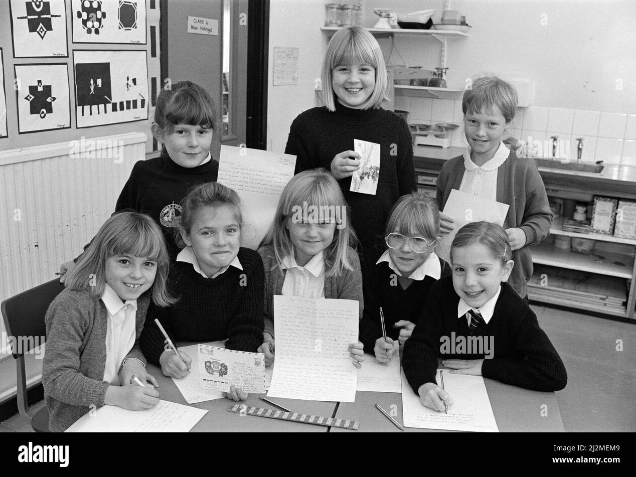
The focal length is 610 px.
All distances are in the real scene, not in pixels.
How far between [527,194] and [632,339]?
6.58ft

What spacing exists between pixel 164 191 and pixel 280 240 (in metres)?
0.42

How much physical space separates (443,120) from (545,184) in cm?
110

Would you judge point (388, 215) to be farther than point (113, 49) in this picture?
No

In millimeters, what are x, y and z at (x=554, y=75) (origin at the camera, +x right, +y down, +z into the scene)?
(1644, -1133, 4204)

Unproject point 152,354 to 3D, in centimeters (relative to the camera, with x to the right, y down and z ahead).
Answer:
(-43, 30, 157)

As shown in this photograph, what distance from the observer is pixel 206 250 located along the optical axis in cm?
167

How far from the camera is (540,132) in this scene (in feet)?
14.1

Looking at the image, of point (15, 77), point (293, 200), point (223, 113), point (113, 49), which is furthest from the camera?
point (223, 113)

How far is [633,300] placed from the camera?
3.68 metres

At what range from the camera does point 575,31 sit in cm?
410

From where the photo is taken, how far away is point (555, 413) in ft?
4.57

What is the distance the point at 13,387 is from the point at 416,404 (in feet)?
6.13

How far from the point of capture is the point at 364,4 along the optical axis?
4.63 metres

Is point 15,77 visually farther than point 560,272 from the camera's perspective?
No

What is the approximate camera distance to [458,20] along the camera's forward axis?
4229 mm

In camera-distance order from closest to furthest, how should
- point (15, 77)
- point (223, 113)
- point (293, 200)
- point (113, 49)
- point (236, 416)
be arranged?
point (236, 416)
point (293, 200)
point (15, 77)
point (113, 49)
point (223, 113)

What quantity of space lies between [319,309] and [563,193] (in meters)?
2.91

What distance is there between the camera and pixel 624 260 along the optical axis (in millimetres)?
3975

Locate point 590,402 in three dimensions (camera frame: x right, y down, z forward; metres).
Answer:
(1.27, 0.76, 2.83)

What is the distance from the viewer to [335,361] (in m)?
1.52

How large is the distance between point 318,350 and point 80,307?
0.60 m

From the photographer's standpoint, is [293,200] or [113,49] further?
[113,49]
